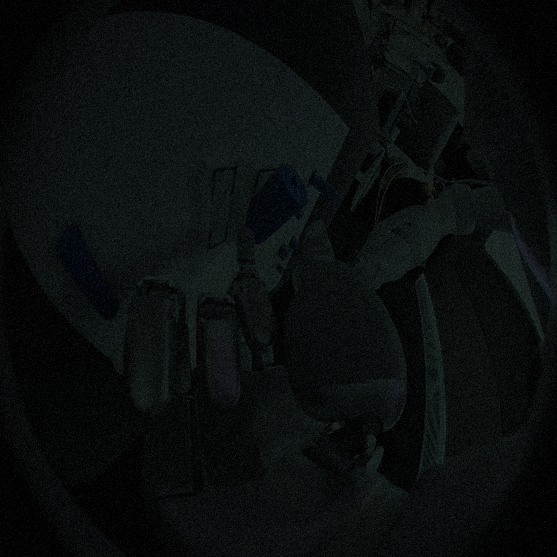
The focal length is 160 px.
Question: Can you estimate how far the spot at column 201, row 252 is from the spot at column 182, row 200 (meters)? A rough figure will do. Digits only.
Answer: 0.05

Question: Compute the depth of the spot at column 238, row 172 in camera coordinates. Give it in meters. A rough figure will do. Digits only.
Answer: 0.10

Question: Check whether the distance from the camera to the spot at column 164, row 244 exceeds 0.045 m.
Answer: yep

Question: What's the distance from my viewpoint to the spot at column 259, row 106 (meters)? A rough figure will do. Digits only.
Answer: 0.09

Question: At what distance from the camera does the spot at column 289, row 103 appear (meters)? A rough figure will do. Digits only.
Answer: 0.10

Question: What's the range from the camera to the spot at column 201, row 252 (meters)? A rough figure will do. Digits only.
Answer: 0.13

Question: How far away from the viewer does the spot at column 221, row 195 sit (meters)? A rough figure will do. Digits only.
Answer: 0.10

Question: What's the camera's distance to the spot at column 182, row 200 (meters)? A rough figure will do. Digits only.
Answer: 0.09

